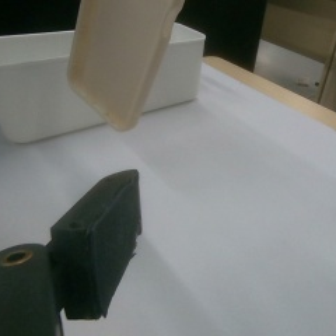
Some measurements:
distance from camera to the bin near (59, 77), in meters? ~0.349 meters
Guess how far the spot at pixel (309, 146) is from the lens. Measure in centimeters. ~37.4 centimeters
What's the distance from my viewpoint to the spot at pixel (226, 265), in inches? ~9.5 inches
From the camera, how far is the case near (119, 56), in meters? ~0.246 meters
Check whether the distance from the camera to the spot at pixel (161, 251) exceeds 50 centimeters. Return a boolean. false
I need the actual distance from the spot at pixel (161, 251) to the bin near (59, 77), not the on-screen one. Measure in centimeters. ~22.1 centimeters
